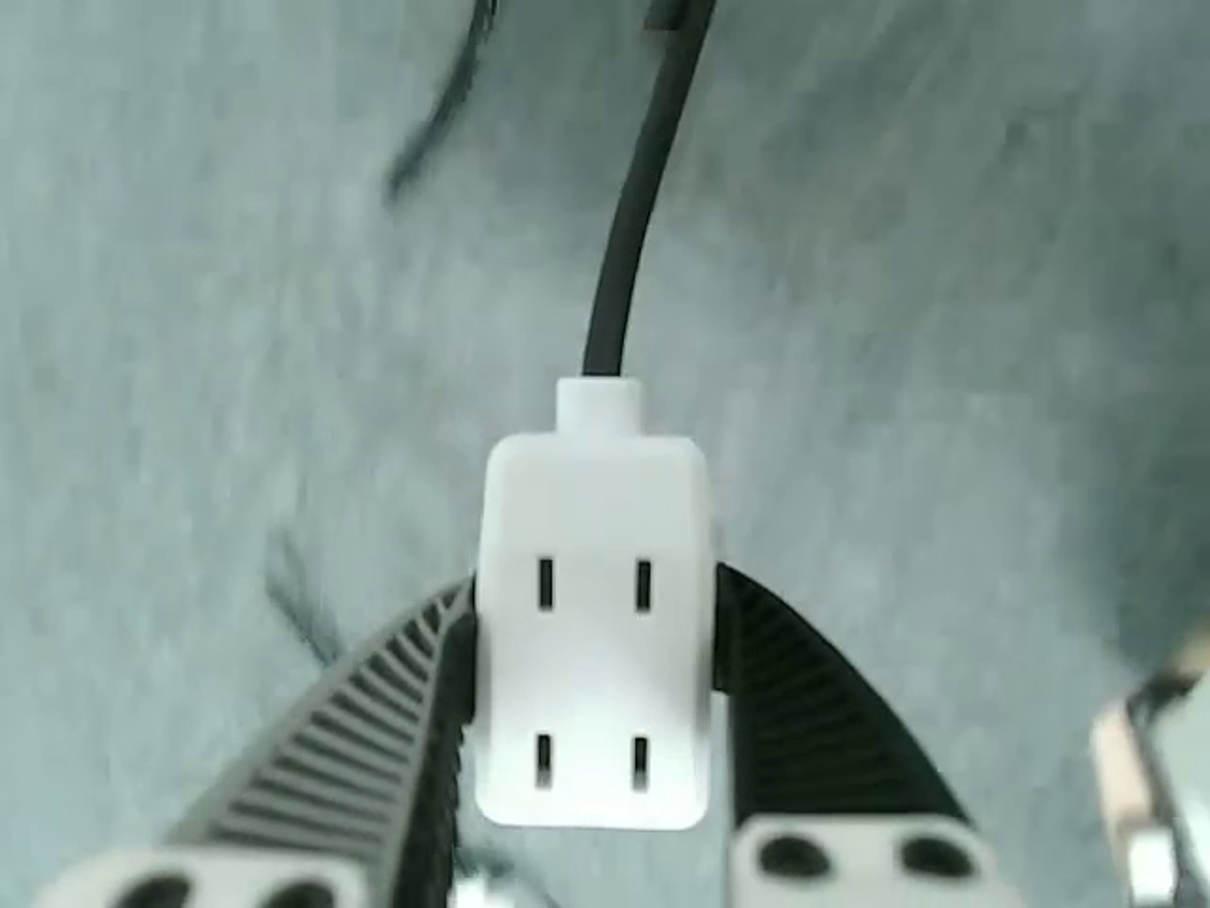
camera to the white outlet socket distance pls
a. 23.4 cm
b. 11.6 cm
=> b.
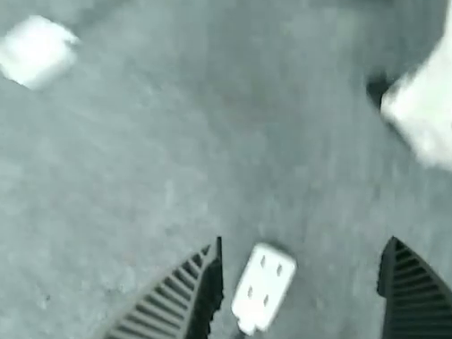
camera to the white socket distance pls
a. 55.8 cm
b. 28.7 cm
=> b.
